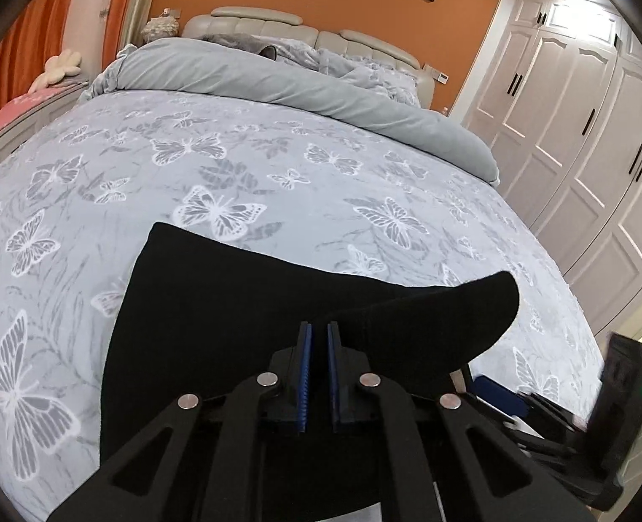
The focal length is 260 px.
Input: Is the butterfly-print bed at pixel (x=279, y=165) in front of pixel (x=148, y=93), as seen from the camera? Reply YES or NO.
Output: YES
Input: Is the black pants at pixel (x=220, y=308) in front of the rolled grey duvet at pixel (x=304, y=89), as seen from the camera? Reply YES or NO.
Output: YES
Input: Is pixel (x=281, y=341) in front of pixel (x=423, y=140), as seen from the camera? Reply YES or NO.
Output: YES
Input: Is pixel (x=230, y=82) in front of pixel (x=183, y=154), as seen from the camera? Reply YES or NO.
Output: NO
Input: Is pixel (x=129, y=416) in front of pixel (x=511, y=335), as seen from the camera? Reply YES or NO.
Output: YES
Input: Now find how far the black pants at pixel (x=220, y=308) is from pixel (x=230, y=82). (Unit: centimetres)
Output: 88.0
